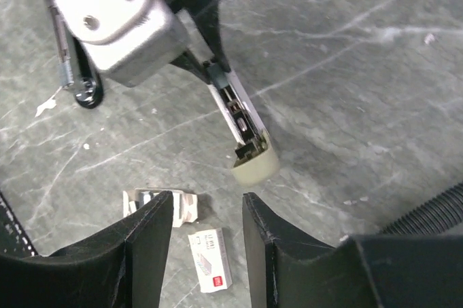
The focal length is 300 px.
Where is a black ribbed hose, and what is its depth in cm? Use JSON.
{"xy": [449, 203], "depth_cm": 21.8}
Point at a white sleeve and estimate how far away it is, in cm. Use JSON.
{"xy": [211, 261], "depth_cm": 27.2}
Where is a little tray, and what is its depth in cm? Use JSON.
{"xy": [182, 207], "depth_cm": 30.0}
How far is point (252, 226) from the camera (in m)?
0.104
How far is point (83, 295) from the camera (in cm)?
5.4
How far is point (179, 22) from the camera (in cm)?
12.9
